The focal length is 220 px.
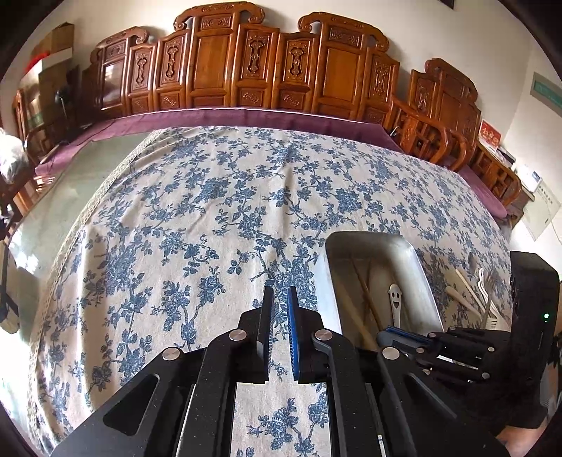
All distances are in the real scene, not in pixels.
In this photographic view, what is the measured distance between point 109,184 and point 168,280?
0.936ft

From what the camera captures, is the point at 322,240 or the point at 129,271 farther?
the point at 322,240

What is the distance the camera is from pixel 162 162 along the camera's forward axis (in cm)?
38.2

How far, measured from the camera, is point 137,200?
0.990 ft

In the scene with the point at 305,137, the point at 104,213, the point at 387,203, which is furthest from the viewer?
the point at 305,137

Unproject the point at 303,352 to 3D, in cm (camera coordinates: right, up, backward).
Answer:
(0.9, -4.3, -7.3)

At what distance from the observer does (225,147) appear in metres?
0.436

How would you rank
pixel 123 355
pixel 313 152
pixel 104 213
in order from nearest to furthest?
pixel 123 355
pixel 104 213
pixel 313 152

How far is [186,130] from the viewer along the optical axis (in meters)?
0.483

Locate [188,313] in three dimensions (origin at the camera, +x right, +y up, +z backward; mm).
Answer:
(-98, -79, -206)

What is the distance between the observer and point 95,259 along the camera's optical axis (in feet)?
0.715

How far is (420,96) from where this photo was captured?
0.900m

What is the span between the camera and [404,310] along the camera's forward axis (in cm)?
23.1

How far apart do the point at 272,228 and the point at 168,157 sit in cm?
29.9

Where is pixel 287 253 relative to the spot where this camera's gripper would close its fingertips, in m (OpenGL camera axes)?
(0.009, 0.017, -0.141)

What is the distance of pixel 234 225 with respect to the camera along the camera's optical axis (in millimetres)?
292

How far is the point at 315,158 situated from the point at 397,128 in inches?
32.89

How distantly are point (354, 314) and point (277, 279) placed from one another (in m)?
0.099

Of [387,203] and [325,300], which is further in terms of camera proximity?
[387,203]

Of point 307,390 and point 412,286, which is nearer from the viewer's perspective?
point 307,390

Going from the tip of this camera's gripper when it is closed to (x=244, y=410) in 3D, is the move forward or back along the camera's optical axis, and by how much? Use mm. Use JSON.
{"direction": "forward", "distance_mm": 20}

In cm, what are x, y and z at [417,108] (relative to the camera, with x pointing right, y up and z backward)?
(83.8, 80.5, -94.7)

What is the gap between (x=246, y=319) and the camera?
9.3cm

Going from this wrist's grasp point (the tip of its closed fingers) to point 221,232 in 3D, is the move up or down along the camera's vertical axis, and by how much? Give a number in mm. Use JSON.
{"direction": "up", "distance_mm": 44}

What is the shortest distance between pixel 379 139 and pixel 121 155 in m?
1.037

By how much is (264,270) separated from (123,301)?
0.584 feet

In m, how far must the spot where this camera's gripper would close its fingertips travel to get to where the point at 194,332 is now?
0.123
